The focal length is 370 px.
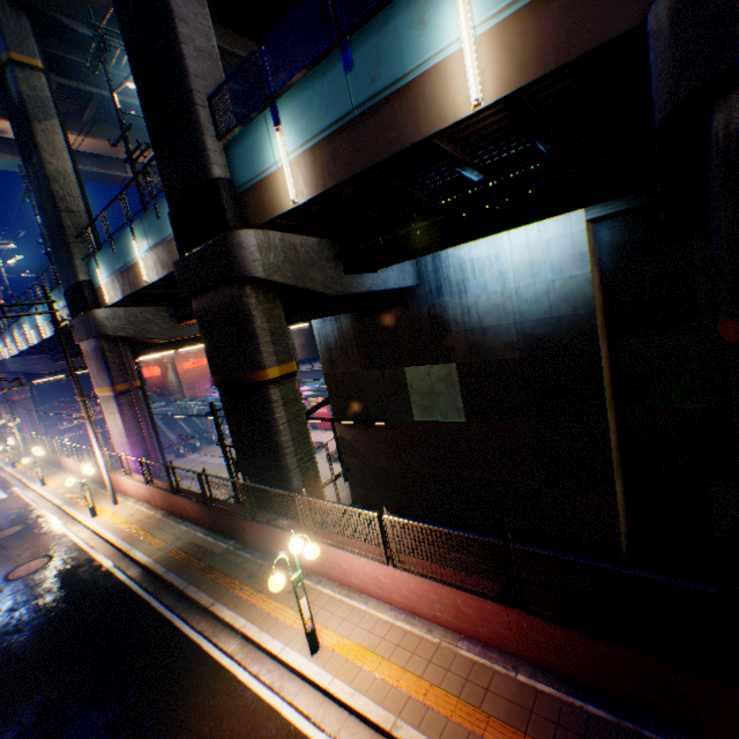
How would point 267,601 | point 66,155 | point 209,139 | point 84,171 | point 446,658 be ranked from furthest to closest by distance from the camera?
point 84,171 > point 66,155 > point 209,139 > point 267,601 > point 446,658

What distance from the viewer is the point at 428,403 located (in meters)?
19.4

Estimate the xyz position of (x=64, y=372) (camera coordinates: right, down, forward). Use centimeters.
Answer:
(-3683, 35, 4456)

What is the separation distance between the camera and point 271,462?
12.4m

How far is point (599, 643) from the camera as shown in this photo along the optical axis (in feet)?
17.4

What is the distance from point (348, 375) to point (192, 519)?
11.5m

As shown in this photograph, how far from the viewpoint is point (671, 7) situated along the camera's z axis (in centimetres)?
450

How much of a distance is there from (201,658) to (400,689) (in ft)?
14.7

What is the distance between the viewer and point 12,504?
68.5 feet

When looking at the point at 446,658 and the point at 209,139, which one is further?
the point at 209,139

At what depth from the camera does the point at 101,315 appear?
19.6m

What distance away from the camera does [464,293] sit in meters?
16.8

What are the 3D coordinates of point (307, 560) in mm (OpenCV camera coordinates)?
(-1582, 4893, 9461)

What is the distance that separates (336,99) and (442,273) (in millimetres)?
9919

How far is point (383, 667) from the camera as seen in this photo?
6570 mm

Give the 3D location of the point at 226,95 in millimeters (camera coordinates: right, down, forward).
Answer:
(-4342, -8350, 11250)

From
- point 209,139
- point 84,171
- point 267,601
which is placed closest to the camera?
point 267,601

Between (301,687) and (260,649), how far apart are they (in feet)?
4.74

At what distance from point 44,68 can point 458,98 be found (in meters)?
24.3

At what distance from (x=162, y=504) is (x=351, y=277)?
11.9 m

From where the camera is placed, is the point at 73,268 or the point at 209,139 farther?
the point at 73,268

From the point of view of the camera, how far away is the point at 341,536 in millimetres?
9047
